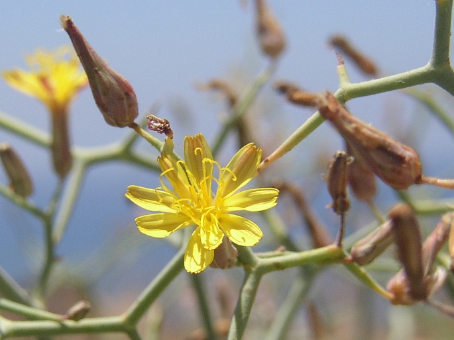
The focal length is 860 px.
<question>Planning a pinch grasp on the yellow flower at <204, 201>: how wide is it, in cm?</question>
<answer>Roughly 1.3 cm.</answer>
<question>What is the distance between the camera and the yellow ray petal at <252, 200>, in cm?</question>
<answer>The depth is 7.8 cm.</answer>
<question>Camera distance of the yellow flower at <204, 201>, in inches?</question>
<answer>I'd estimate 3.2 in.</answer>
